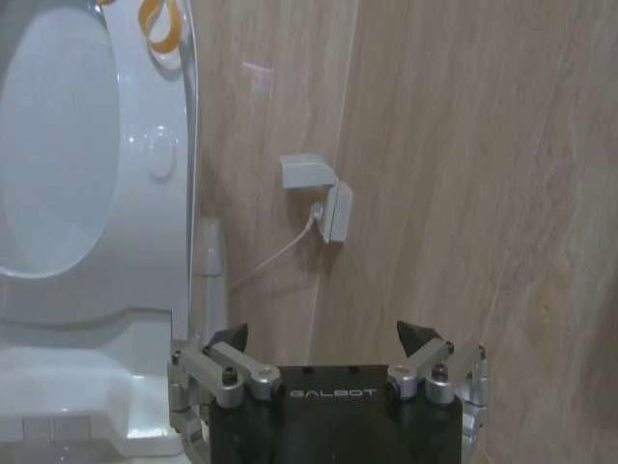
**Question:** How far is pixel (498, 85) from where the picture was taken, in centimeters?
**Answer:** 30.1

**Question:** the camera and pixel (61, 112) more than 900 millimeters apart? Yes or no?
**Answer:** No.

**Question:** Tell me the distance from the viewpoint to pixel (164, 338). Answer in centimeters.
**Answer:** 40.1

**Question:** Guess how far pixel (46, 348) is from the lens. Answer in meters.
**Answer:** 0.397

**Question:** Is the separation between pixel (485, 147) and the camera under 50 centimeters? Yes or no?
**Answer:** Yes.

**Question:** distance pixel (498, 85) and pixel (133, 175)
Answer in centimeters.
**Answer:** 40.1

